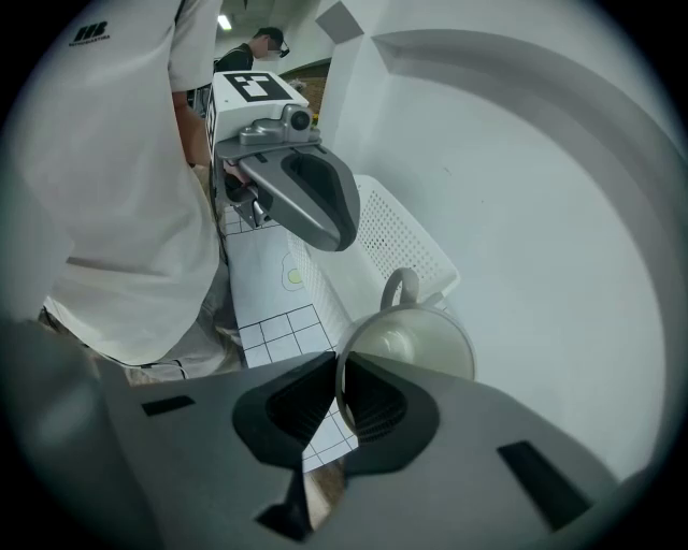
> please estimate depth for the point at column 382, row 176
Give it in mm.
around 821 mm
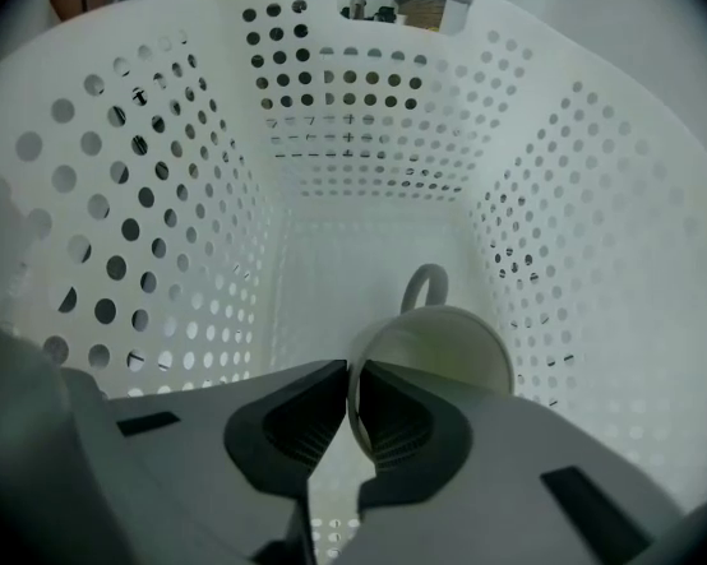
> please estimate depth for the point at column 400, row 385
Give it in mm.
around 77 mm
